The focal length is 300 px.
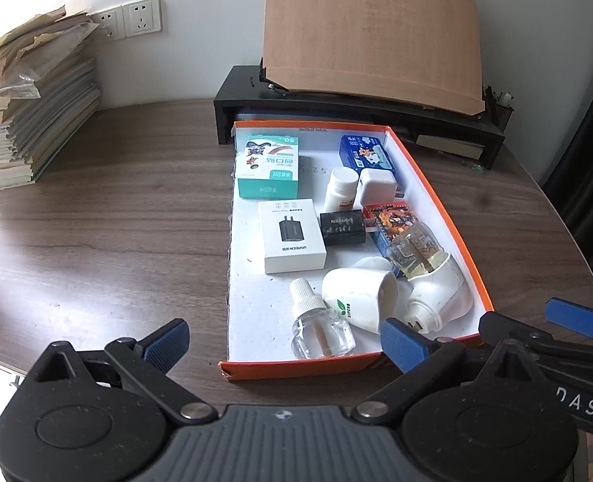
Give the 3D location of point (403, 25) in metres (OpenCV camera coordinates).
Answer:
(0.180, -0.360, 0.378)

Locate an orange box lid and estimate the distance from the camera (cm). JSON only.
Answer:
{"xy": [453, 227], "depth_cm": 27.9}

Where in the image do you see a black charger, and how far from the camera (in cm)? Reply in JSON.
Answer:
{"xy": [343, 228], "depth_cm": 29.8}

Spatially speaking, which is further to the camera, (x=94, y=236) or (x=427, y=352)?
(x=94, y=236)

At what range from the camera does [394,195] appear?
1.120 feet

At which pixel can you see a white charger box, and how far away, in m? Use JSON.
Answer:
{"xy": [292, 235], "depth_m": 0.283}

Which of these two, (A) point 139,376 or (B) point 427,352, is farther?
(B) point 427,352

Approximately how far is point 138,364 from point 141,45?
0.663 m

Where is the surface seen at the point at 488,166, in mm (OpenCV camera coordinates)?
(359, -142, 464)

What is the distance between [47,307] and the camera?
23.3 centimetres

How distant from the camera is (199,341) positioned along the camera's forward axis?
0.769ft

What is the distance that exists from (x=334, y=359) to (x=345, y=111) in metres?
0.359

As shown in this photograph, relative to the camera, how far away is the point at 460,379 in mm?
82

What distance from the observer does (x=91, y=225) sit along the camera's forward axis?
31.3cm

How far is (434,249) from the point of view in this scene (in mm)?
245

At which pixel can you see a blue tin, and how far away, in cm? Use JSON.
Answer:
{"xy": [365, 155], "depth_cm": 37.6}

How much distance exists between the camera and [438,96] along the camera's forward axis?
0.409m

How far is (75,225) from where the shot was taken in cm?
31.3

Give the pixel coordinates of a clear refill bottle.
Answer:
(315, 323)

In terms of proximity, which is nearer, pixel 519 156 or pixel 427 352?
pixel 427 352

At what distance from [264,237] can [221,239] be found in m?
0.059

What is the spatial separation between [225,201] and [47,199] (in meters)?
0.303

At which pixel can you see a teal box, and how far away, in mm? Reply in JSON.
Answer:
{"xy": [269, 167], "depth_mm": 345}
